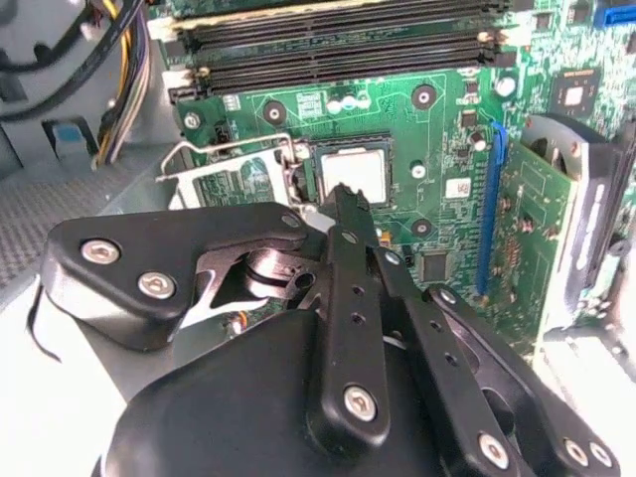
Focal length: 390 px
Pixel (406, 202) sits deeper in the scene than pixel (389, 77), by 1.4 in.
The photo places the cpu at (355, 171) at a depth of 8.3 in.
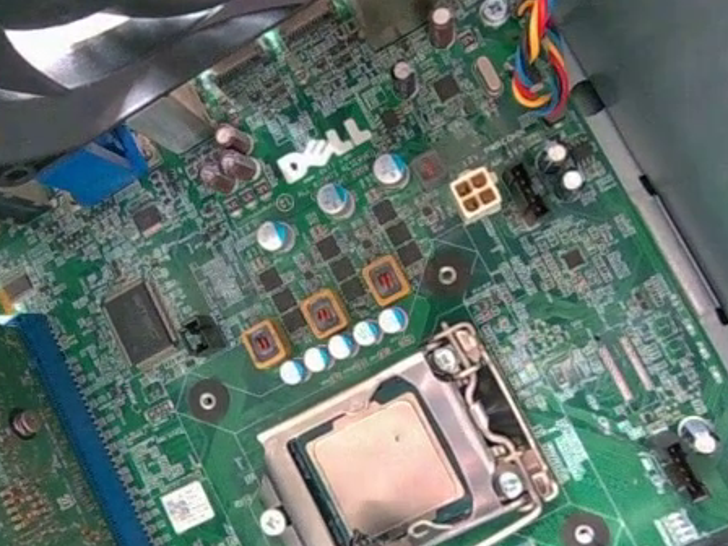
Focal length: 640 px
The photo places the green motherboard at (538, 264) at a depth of 6.7 in.
